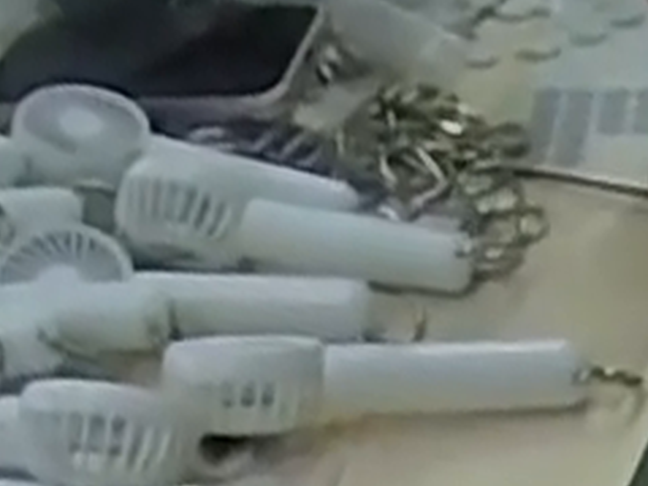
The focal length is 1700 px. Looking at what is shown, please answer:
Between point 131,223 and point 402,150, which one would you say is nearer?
point 131,223

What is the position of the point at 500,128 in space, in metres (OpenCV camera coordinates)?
(0.082, -0.053, 0.788)

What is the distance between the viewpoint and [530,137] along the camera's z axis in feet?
2.563

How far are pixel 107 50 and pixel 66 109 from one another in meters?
0.143

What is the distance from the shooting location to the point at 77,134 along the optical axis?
71.7 centimetres

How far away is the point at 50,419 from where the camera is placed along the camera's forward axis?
550 millimetres

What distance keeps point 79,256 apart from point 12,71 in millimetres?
211

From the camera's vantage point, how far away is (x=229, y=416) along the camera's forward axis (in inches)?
23.36

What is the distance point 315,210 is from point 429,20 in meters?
0.139

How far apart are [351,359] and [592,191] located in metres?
0.172

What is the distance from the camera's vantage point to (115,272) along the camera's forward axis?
2.161 feet

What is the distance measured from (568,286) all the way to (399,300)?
0.229 ft

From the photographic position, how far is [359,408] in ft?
1.971

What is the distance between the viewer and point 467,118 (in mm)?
799

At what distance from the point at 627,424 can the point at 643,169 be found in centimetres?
17.7

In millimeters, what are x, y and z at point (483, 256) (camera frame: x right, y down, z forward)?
(64, 5, 684)

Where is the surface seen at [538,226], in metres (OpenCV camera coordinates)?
(0.090, -0.007, 0.713)

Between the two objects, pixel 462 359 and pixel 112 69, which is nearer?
pixel 462 359

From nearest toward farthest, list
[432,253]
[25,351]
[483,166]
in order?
1. [25,351]
2. [432,253]
3. [483,166]

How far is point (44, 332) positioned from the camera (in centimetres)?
60.1

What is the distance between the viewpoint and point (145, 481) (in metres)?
0.556

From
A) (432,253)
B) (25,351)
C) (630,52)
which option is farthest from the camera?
(630,52)

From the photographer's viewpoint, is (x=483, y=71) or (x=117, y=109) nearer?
(x=117, y=109)
